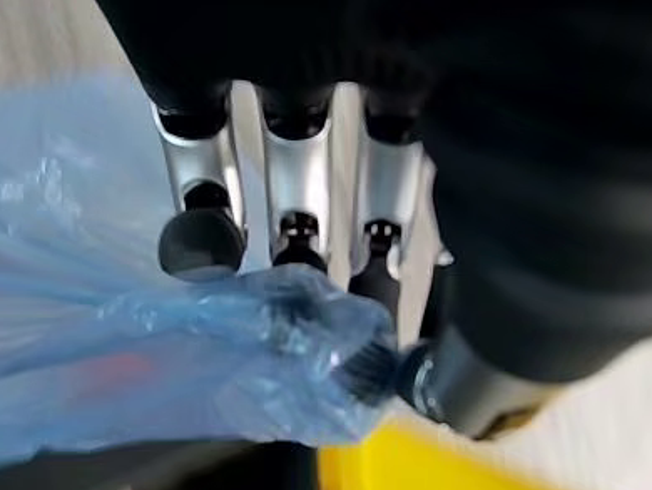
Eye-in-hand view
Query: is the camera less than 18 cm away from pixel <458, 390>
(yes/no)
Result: Yes
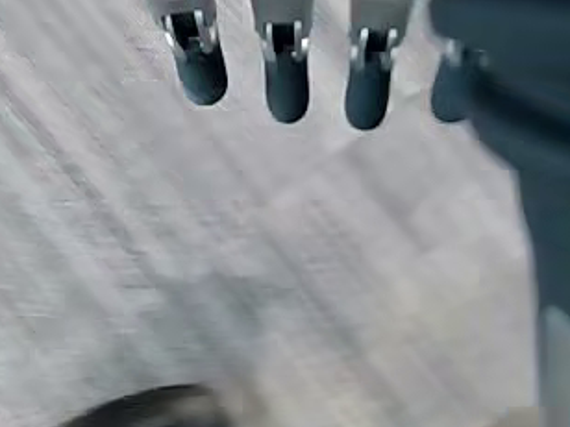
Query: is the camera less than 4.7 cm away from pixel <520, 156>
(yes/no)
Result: No
